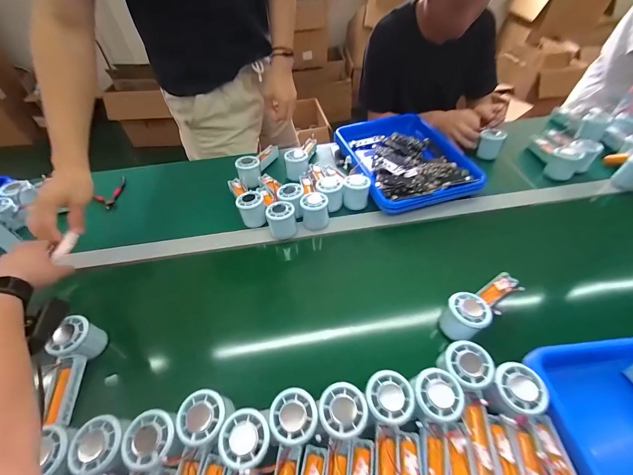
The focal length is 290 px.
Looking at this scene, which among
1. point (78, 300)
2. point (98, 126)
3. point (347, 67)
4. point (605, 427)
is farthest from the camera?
point (347, 67)

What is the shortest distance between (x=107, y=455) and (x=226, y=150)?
27.80 inches

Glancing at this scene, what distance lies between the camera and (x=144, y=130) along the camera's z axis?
2246 millimetres

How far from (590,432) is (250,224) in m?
0.651

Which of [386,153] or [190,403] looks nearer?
[190,403]

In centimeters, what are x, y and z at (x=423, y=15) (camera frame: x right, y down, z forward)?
(28.4, -58.9, 77.7)

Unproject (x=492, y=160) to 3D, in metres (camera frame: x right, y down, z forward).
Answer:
(0.466, -0.204, 0.773)

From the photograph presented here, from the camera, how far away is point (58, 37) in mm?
496

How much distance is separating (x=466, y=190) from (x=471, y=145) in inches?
6.09

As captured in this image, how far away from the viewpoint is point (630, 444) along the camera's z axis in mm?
389

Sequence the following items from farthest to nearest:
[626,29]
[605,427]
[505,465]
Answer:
[626,29], [605,427], [505,465]

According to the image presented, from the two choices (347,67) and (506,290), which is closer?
(506,290)

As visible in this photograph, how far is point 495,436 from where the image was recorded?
349 mm

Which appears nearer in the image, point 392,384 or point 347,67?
point 392,384

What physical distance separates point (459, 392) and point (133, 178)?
0.829 metres

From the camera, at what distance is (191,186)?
83.1 centimetres

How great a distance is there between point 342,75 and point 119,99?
1.708m

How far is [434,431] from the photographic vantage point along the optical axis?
13.99 inches

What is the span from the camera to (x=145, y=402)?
1.948 feet

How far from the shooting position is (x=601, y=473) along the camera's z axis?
0.421m

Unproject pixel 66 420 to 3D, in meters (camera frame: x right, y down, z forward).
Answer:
(-0.339, 0.248, 0.397)

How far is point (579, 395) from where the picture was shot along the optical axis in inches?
17.04

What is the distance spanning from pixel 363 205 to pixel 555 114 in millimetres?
671
